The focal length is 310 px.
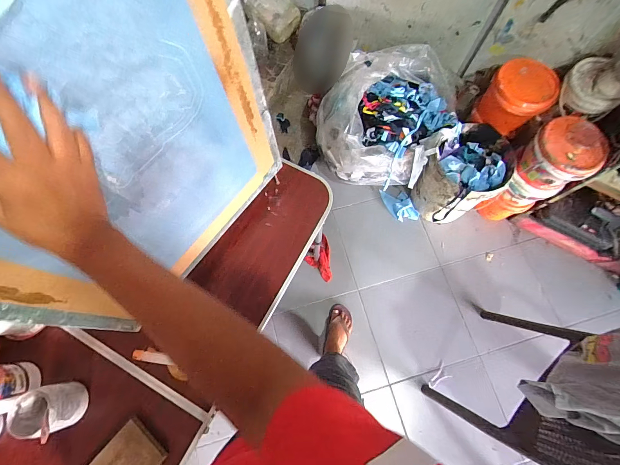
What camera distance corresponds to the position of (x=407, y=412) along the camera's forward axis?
4.188 ft

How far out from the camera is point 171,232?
1.797ft

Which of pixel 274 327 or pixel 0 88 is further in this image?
pixel 274 327

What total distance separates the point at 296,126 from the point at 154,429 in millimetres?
1402

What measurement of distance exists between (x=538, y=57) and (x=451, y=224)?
0.700m

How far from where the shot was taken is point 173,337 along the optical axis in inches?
11.88

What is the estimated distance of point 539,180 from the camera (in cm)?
112.1

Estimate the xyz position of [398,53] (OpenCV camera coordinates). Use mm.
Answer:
(361, -732, 1283)

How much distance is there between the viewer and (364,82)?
4.014ft

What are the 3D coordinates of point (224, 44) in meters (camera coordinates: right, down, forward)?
(-0.111, -0.244, 0.408)

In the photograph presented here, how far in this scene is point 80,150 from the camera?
0.968 ft

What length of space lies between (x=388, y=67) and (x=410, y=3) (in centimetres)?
29.2

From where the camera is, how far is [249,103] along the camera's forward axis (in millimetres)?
519

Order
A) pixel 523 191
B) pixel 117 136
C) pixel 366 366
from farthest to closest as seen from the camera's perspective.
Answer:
pixel 366 366
pixel 523 191
pixel 117 136

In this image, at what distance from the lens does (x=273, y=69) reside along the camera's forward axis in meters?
1.609

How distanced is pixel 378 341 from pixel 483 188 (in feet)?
2.515

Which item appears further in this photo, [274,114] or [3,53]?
[274,114]

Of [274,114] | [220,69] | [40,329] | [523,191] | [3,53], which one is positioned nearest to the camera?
[3,53]

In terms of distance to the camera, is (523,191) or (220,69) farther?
(523,191)

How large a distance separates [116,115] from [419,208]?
132.5cm

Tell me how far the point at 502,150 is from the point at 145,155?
126.5 centimetres

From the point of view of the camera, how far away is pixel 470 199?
119.8cm

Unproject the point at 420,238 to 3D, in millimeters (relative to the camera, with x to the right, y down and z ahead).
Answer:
(513, 30, 1463)
